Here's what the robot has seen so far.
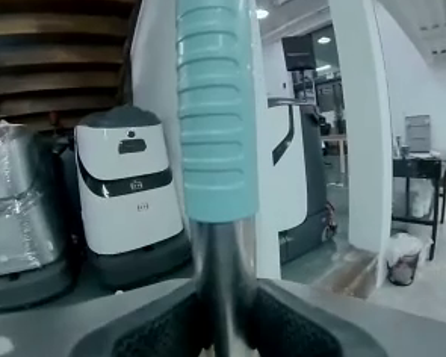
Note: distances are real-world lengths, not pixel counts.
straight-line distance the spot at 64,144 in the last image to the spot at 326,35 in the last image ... 8.26 m
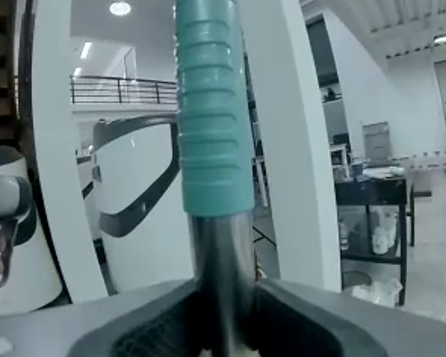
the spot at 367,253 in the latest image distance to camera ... 1.32 m
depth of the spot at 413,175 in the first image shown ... 1.47 m
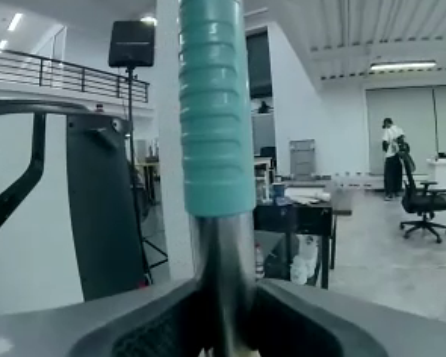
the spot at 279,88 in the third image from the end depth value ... 7.93 m
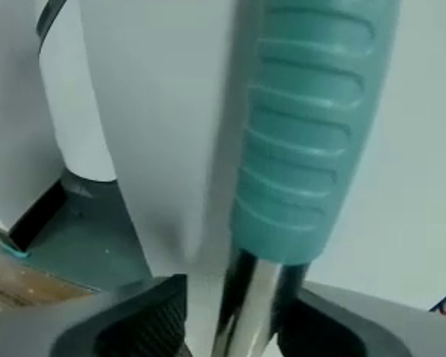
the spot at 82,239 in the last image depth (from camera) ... 0.77 m
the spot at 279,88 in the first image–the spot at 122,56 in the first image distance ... 7.21 m
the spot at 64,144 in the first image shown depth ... 1.77 m
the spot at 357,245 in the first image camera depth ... 1.45 m
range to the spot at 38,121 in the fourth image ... 0.81 m
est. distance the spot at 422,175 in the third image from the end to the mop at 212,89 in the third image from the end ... 5.85 m
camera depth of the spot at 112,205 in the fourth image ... 0.71 m
